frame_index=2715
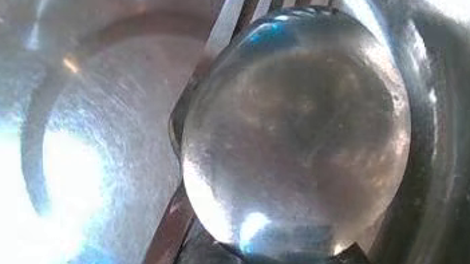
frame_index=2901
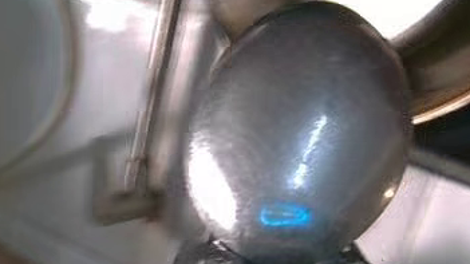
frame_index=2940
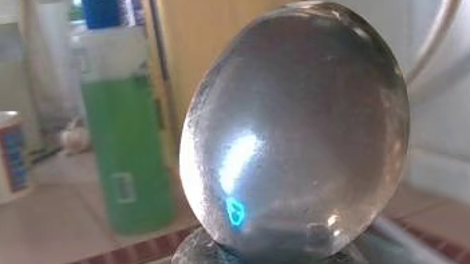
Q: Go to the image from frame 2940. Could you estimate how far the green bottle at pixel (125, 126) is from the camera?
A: 43.3 cm
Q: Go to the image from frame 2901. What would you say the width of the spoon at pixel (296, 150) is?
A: 3.6 cm
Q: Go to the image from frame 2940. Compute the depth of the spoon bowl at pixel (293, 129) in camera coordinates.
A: 7.9 cm
